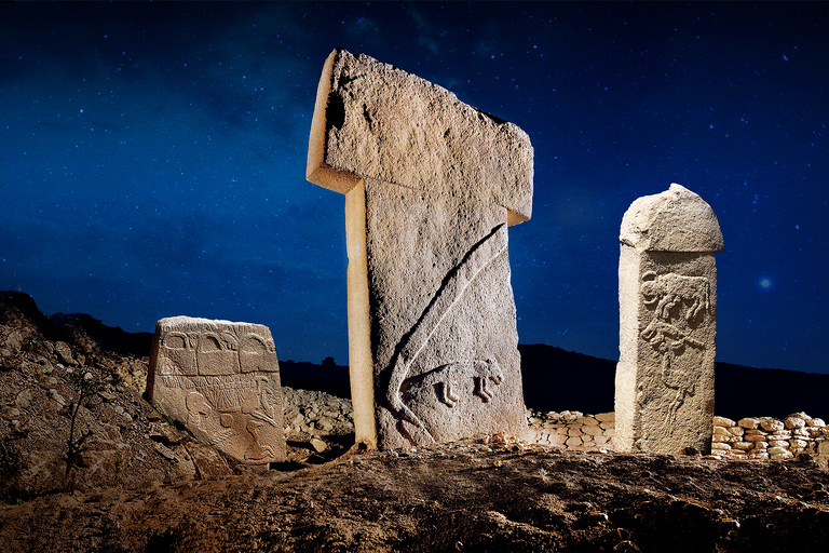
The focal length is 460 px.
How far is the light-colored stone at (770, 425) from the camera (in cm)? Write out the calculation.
Opposite edges: (760, 424), (784, 424)
Actual size ~ 26.3 cm
Apparent size = 784 - 760 = 24 px
Depth = focal length * actual size / apparent size = 460 * 26.3 / 24 = 504.1 cm
